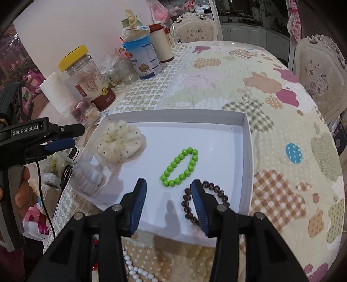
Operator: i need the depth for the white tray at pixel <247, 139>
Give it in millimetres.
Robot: It's roughly 181 mm from the lens.
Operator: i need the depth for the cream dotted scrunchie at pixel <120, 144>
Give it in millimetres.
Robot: It's roughly 246 mm from the lens.
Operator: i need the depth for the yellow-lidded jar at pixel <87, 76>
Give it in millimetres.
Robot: It's roughly 325 mm from the lens.
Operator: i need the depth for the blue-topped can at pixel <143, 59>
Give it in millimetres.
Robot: It's roughly 389 mm from the lens.
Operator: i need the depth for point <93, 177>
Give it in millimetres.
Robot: It's roughly 221 mm from the lens.
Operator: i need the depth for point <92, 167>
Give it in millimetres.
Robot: It's roughly 229 mm from the lens.
